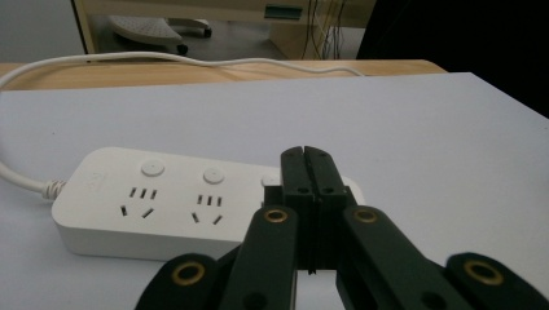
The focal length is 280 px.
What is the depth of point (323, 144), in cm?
30.8
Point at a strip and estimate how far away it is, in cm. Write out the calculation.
Pixel: (162, 200)
Opposite edges: (157, 258), (170, 154)
Span in the image = √((170 − 157)² + (258 − 154)²) = 105 px
Actual span ≈ 7.2 cm
Distance = focal length × actual span / span in the image = 280 × 7.2 / 105 = 19.2 cm
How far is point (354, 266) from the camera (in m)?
0.07
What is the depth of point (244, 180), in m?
0.20
